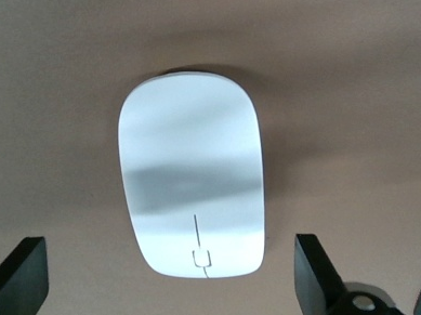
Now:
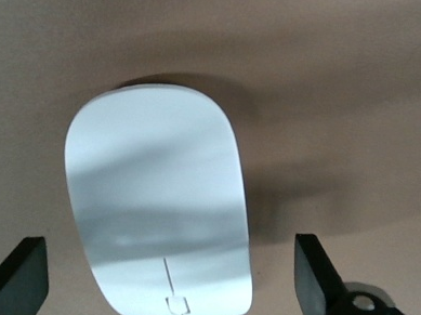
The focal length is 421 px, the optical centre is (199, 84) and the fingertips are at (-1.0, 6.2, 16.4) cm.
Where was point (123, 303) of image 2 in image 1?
[155, 256]
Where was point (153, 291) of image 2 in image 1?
[185, 241]
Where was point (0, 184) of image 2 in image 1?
[56, 153]
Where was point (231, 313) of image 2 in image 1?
[245, 269]
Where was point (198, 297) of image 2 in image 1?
[221, 249]
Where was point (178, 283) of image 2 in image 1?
[205, 235]
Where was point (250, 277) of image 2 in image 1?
[263, 236]
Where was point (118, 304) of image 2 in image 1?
[150, 258]
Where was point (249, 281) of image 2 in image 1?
[262, 239]
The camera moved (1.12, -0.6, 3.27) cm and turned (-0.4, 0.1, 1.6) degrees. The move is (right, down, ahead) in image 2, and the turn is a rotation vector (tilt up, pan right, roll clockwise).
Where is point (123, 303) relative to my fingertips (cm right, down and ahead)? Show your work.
Match in image 1: (155, 256)
Lens distortion: small
Without the rotation = (155, 256) rotated by (0.4, -0.1, -1.6) degrees = (159, 254)
Parallax in y = 254 - 303 = -49 px
Pixels from centre = 254 - 84 = 170 px
Depth = (focal length · move down - pixels from centre · move ahead) / parallax = (421 · (-0.6) - 170 · 3.27) / (-49) = (-252.6 - 555.9) / (-49) = -808.5 / (-49) = 16.5 cm
Right of the camera = (x - centre x) · depth / focal length = (123 - 199) · 16.5 / 421 = -3.0 cm
Down from the camera = (y - centre y) · depth / focal length = (303 - 84) · 16.5 / 421 = 8.6 cm
Offset = (right, down, depth) - fingertips = (-3.0, 8.6, 16.5) - (-1.0, 6.2, 16.4) = (-2.0, 2.4, 0.1) cm
Would closing now pinch that exact spot? no
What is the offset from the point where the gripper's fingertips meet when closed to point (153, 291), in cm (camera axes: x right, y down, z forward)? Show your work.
Match in image 1: (185, 241)
Lens distortion: small
Without the rotation = (185, 241) rotated by (0.4, -0.1, -1.6) degrees = (189, 238)
Parallax in y = 238 - 291 = -53 px
Pixels from centre = 238 - 84 = 154 px
Depth = (focal length · move down - pixels from centre · move ahead) / parallax = (421 · (-0.6) - 154 · 3.27) / (-53) = (-252.6 - 503.58) / (-53) = -756.18 / (-53) = 14.3 cm
Right of the camera = (x - centre x) · depth / focal length = (153 - 199) · 14.3 / 421 = -1.6 cm
Down from the camera = (y - centre y) · depth / focal length = (291 - 84) · 14.3 / 421 = 7.0 cm
Offset = (right, down, depth) - fingertips = (-1.6, 7.0, 14.3) - (-1.0, 6.2, 16.4) = (-0.6, 0.8, -2.1) cm
Would closing now pinch that exact spot? yes
